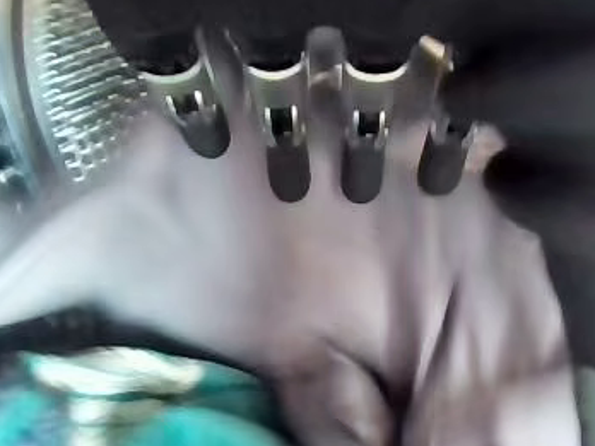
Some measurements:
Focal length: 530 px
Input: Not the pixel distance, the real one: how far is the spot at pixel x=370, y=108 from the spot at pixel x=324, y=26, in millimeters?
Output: 56 mm.
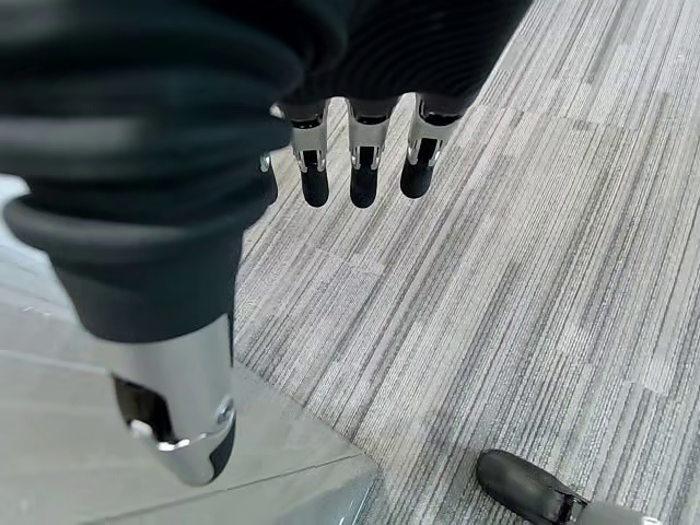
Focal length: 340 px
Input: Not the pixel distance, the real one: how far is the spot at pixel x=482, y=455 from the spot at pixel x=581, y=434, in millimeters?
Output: 133 mm.
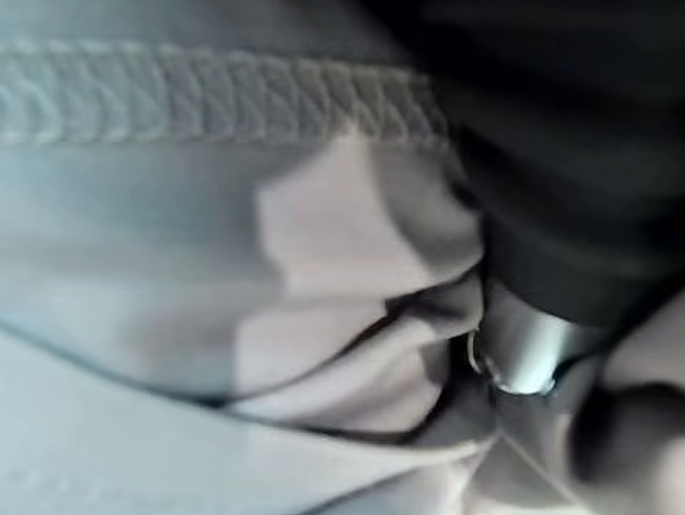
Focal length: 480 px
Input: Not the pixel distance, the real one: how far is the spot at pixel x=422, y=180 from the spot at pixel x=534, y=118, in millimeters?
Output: 24 mm.
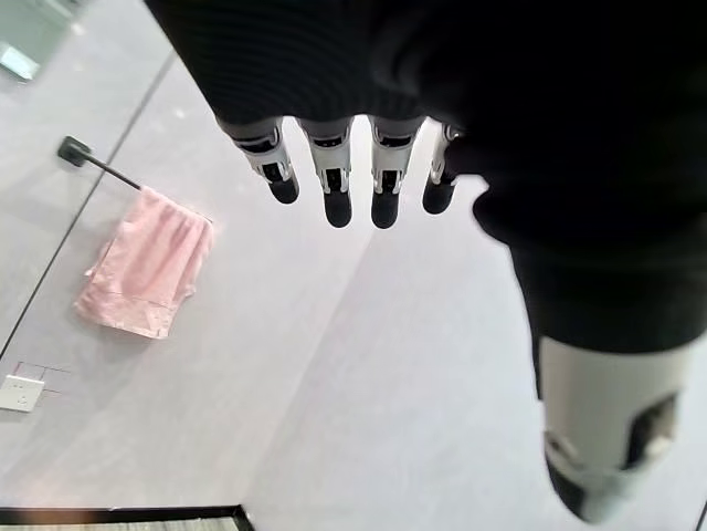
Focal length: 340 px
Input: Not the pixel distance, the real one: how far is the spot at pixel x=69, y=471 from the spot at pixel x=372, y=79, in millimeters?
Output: 1110 mm.
